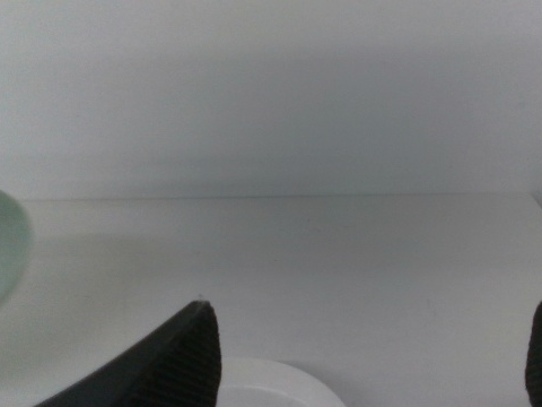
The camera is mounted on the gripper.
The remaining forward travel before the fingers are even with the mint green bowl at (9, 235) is 29 cm.
